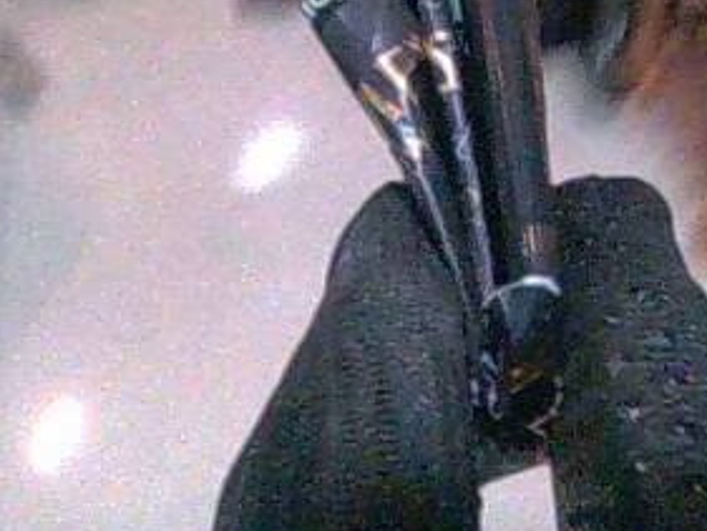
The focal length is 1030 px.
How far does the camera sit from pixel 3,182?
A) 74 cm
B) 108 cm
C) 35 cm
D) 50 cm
B
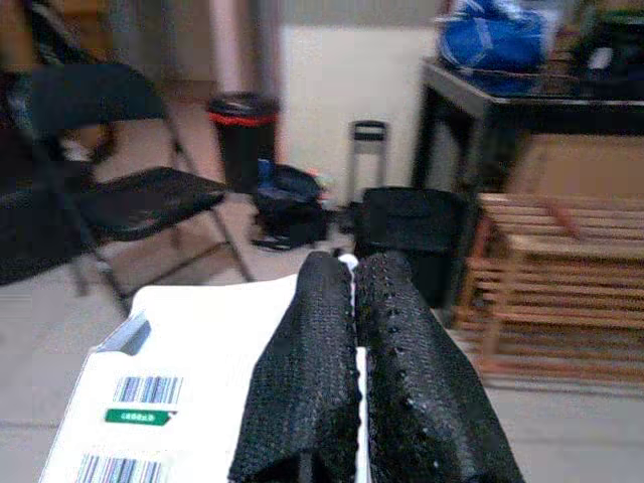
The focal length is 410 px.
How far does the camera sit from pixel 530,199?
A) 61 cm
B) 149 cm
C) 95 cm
C
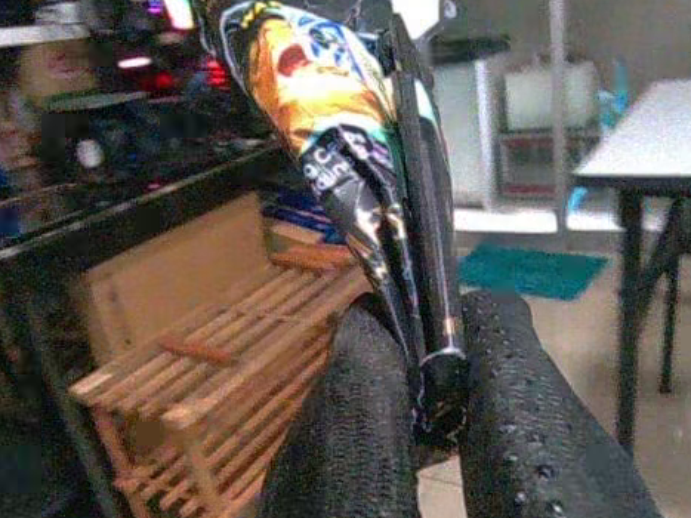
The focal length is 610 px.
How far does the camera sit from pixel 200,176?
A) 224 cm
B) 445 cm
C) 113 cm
C
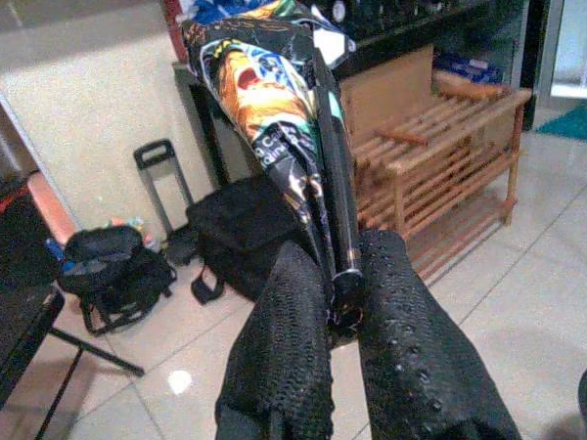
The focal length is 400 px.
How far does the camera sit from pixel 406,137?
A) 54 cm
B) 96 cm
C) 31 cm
B
